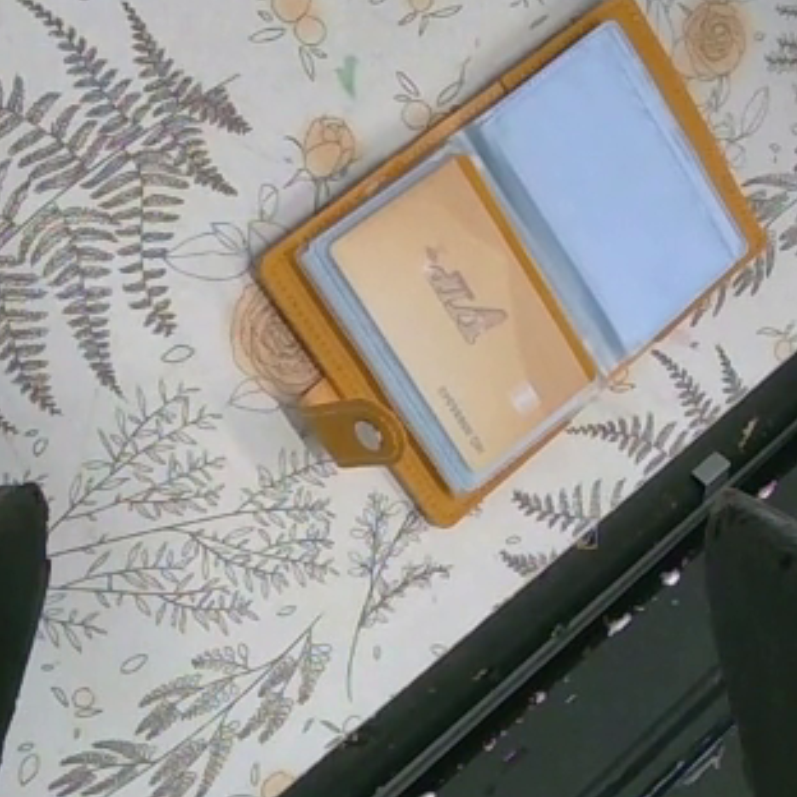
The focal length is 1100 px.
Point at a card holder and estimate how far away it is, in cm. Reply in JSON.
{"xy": [509, 259], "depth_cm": 34.3}
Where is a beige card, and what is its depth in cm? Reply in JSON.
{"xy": [435, 264], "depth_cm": 33.4}
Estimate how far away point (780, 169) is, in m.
0.400
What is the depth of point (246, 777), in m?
0.328
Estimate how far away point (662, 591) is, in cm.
38.4
